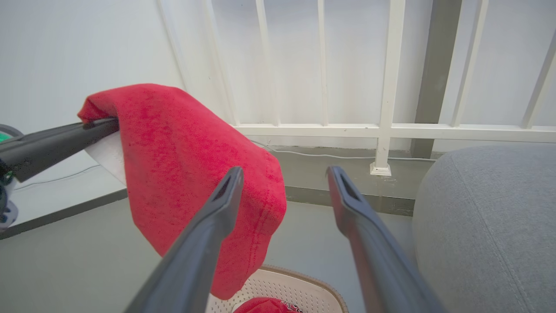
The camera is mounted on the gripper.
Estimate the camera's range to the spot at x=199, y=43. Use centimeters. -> 88.1 centimeters.
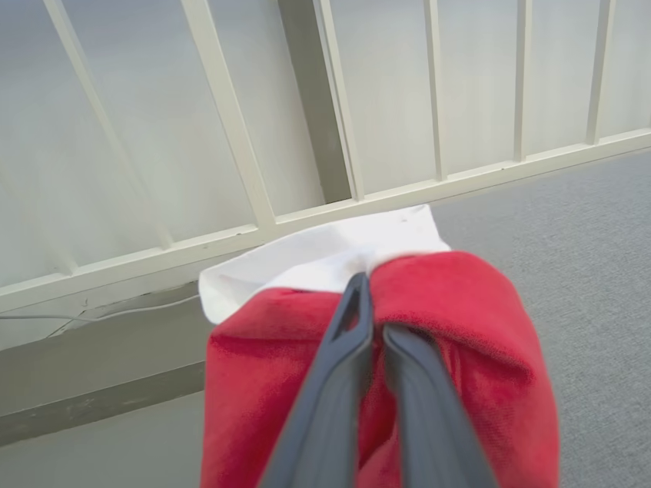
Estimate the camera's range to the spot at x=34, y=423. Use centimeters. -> 75.0 centimeters.
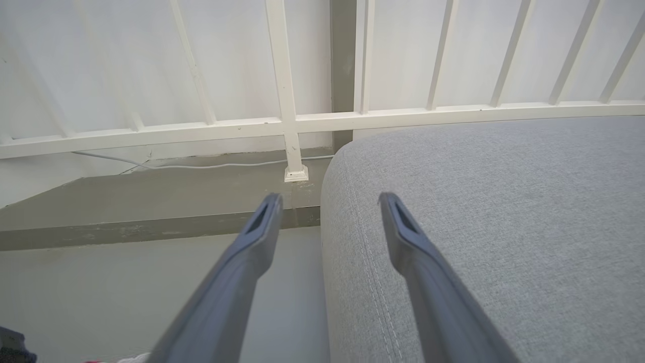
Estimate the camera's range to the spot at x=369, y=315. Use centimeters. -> 19.3 centimeters.
